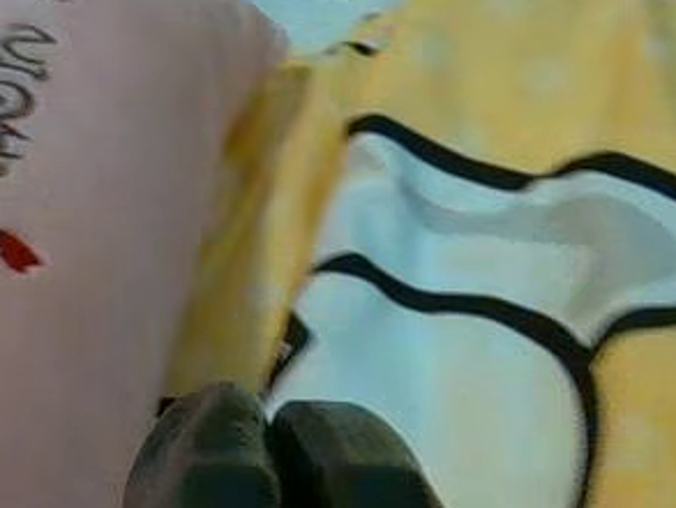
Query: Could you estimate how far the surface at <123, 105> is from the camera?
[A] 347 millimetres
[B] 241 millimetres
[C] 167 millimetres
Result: [B] 241 millimetres
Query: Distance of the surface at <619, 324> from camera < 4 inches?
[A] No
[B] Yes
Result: [A] No
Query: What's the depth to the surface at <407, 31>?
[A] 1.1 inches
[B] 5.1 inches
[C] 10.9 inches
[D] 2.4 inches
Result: [C] 10.9 inches
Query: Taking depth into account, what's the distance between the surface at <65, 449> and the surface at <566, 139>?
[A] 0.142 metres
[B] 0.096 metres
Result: [A] 0.142 metres
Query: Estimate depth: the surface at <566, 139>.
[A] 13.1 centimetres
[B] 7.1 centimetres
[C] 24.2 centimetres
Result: [C] 24.2 centimetres
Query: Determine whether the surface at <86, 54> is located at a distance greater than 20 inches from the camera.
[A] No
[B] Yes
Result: [A] No
